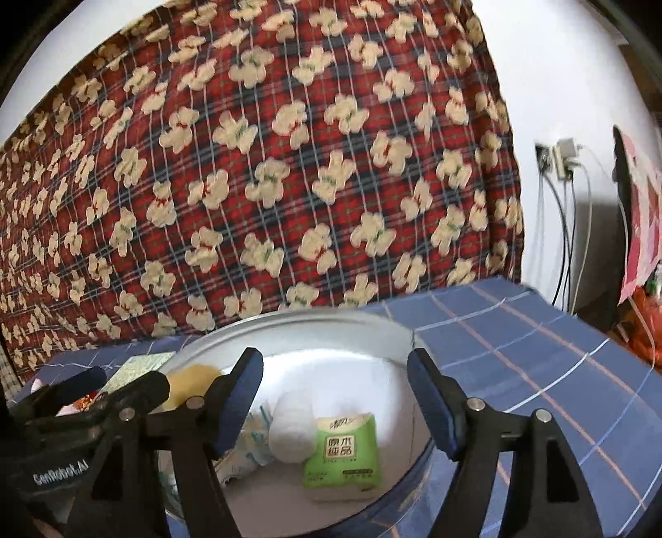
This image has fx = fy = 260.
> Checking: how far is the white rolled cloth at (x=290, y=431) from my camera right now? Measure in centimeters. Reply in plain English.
In camera coordinates, the white rolled cloth at (x=290, y=431) has a depth of 14.6 cm.
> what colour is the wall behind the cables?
The wall is white.
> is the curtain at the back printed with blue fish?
No, it's printed with cream bear-like figures.
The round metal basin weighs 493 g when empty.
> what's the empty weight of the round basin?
493 g
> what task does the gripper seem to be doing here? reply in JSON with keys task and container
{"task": "picking or placing items", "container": "round metal basin"}
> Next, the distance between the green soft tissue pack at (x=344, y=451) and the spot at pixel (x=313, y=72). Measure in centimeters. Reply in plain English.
Measured point to point, the green soft tissue pack at (x=344, y=451) and the spot at pixel (x=313, y=72) are 49.5 cm apart.
